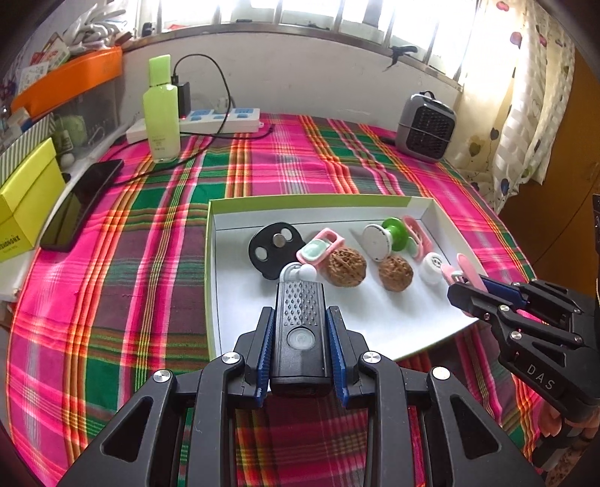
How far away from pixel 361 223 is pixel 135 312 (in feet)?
0.733

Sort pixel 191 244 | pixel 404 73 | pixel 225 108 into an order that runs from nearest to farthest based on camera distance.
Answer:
pixel 191 244
pixel 225 108
pixel 404 73

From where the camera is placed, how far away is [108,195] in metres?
0.209

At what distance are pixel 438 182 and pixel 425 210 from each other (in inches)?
6.60

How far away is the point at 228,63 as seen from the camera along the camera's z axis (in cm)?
37.1

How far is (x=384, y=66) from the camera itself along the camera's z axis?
414 millimetres

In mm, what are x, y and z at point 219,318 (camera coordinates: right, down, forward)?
(-55, 44, 149)

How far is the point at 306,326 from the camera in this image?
0.349ft

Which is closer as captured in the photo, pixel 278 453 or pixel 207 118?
pixel 278 453

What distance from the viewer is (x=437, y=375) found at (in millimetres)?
63

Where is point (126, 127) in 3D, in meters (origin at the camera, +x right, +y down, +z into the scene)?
(-0.411, -0.303, 0.371)

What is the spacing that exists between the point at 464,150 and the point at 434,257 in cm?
60.9

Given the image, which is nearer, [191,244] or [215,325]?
[215,325]

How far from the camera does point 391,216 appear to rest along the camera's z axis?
0.779ft

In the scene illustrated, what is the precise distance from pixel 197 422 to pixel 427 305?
0.197 metres

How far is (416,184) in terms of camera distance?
1.016 ft

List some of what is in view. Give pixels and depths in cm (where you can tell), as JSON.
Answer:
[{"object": "green-and-white spool", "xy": [384, 234], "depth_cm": 18.2}, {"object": "yellow box", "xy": [26, 199]}, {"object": "white bottle", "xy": [432, 268], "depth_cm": 18.4}, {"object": "black flashlight", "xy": [300, 322], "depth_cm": 10.7}, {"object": "small grey heater", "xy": [426, 127], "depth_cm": 34.0}, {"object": "phone", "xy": [81, 206]}]

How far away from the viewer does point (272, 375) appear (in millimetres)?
87
